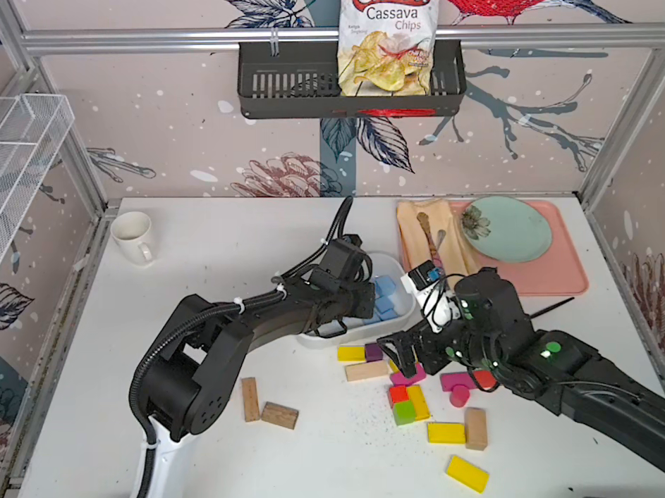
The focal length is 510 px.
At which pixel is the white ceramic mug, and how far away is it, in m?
(130, 229), 1.075 m
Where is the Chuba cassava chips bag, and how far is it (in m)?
(387, 31), 0.865 m
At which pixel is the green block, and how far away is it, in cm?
(405, 411), 88.6 cm
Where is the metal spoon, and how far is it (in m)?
(423, 218), 1.179 m
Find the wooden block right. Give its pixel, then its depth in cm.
(476, 418), 86.8 cm
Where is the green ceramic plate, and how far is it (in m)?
(518, 234), 1.145 m
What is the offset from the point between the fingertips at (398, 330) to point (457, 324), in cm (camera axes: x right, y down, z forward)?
6.2, -2.7, -10.5
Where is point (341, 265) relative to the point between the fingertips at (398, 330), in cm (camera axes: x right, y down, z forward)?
-8.9, -10.1, -1.1
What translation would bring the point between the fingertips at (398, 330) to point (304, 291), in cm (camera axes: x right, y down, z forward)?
-14.4, -6.7, -5.8
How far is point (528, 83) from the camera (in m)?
1.040
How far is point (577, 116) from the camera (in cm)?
109.1
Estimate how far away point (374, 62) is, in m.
0.889
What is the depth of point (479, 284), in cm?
61.8
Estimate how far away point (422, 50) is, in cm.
86.5
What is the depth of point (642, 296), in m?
1.075
